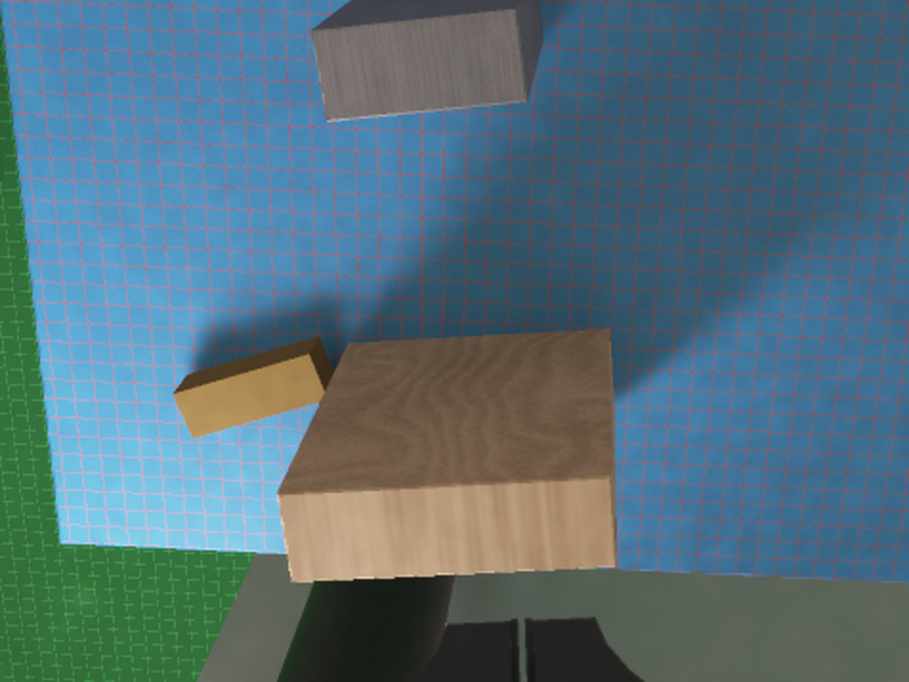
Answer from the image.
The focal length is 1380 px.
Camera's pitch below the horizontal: 68°
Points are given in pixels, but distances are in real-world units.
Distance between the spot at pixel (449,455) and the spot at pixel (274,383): 0.139 m
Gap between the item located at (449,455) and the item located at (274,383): 0.008 m
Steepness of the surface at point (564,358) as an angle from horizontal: 90°
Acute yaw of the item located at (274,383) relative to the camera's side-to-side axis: 19°
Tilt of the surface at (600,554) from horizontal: 0°
